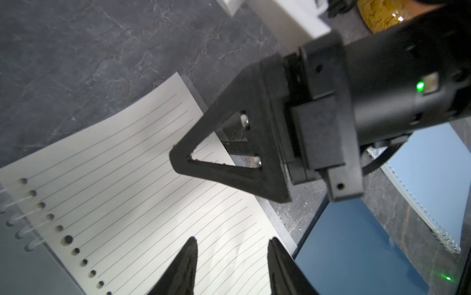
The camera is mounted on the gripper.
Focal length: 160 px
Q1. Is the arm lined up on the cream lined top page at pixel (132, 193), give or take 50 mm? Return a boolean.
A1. False

